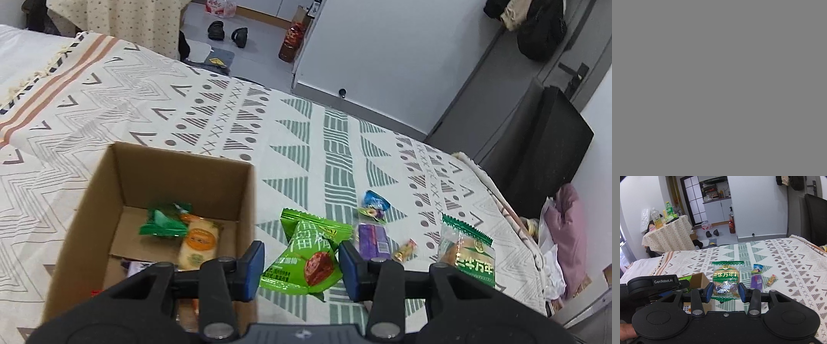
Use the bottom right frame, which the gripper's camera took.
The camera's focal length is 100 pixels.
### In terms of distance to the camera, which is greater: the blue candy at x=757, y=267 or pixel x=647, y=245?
Pixel x=647, y=245 is the more distant one.

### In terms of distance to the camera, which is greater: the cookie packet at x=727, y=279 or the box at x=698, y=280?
The box is the more distant one.

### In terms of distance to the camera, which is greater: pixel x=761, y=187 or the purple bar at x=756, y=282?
Pixel x=761, y=187 is the more distant one.

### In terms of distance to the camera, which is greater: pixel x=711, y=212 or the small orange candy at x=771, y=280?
Pixel x=711, y=212 is the more distant one.

